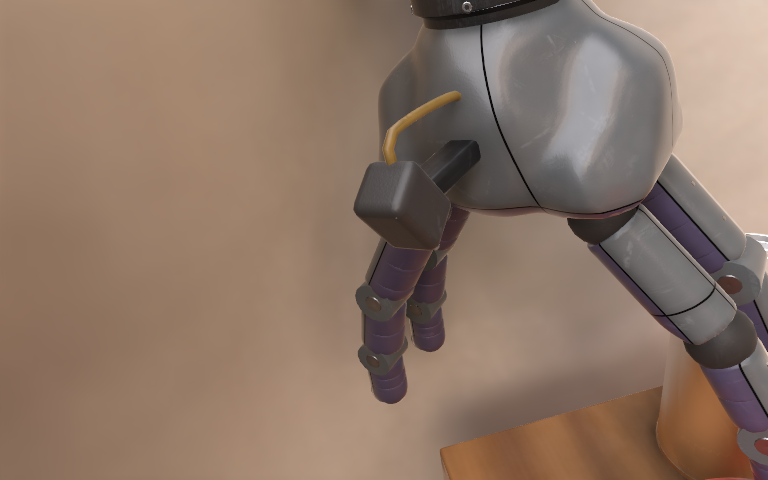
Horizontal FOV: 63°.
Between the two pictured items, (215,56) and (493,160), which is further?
(215,56)

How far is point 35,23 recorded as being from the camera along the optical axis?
0.952 feet

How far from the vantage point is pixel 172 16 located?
0.30m

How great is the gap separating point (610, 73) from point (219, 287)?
266mm

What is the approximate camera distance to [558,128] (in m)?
0.20

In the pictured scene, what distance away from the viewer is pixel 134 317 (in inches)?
15.02

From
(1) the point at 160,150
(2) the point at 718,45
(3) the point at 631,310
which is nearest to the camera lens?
(1) the point at 160,150

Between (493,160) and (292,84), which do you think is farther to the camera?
(292,84)

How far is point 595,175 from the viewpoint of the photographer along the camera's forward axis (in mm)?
196

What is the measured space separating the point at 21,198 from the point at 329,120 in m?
0.17

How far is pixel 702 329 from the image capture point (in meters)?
0.21

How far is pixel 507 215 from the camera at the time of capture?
22.8cm

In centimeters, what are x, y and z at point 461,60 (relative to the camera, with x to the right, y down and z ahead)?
(2.5, -5.8, 20.5)

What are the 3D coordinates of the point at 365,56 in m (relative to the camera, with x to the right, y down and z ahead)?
(-0.010, -0.096, 0.331)

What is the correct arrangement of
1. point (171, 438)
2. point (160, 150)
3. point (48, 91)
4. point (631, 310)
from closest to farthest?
point (48, 91)
point (160, 150)
point (171, 438)
point (631, 310)

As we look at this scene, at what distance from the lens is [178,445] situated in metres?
0.44

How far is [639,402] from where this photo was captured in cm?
38.6

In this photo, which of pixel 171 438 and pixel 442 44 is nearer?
pixel 442 44

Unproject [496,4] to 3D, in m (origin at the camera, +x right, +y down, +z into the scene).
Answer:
(0.035, -0.073, 0.195)

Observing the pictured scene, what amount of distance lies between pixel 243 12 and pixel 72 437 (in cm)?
30.0

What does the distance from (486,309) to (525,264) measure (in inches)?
1.66

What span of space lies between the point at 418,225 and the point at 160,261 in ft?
0.77

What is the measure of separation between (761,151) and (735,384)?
268mm
